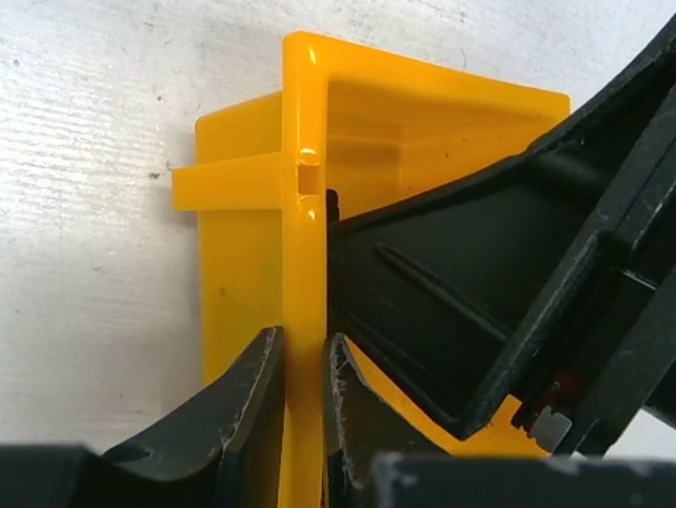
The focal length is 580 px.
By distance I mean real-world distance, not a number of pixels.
1. Based on this photo, what's the distance between point (49, 136) and point (331, 352)? Reply in plain English.
The straight-line distance between point (49, 136) and point (331, 352) is 138 mm.
2. Based on this photo, what's the distance between point (166, 208) and point (395, 360)? Reply in plain English.
The straight-line distance between point (166, 208) and point (395, 360) is 116 mm.
3. Based on this photo, what's the distance between point (493, 47) and point (60, 30)? Reply in plain English.
The straight-line distance between point (493, 47) and point (60, 30) is 193 mm.
